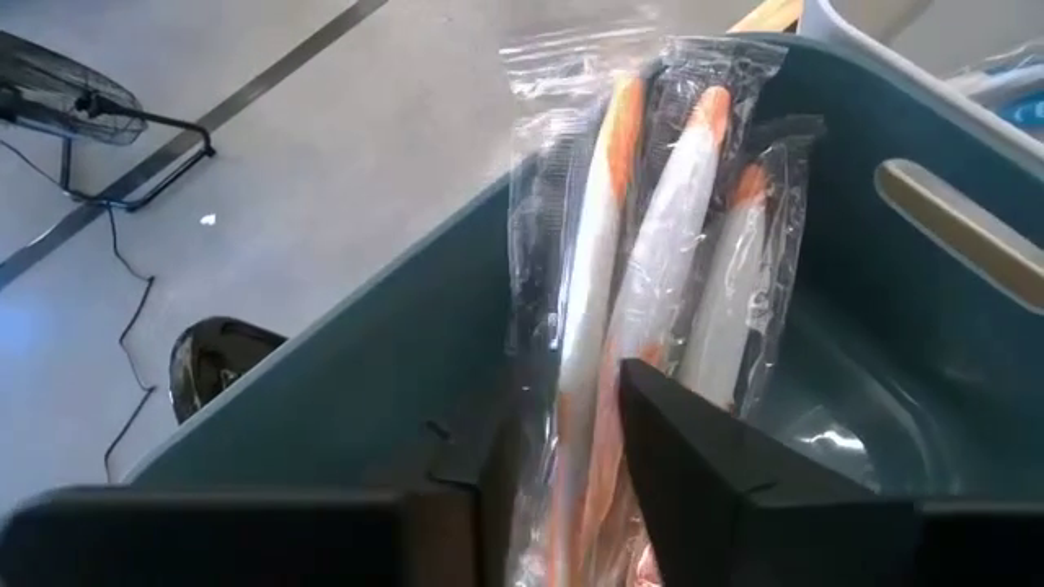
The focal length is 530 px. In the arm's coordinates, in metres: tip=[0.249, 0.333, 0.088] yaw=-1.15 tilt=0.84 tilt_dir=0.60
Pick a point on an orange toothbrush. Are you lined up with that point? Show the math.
Orange toothbrush: at (570, 392)
Where the gripper would land if lowered vertically: (578, 401)
Error right in the picture ≈ -0.001 m
Error up in the picture ≈ 0.002 m
Picture right, in the arm's axes = (cos(yaw), sin(yaw)) = (cos(-1.15), sin(-1.15)) = (0.408, -0.913)
Picture up, in the arm's axes = (-sin(yaw), cos(yaw)) = (0.913, 0.408)
Move = error right * picture right + error up * picture up = -0.001 * (0.408, -0.913) + 0.002 * (0.913, 0.408) = (0.001, 0.002) m
New position = tip + move = (0.249, 0.333) + (0.001, 0.002) = (0.250, 0.335) m
Length of the move = sqrt(0.001^2 + 0.002^2) = 0.002 m
Lined up (within 0.02 m)? 0.002 < 0.02, so yes
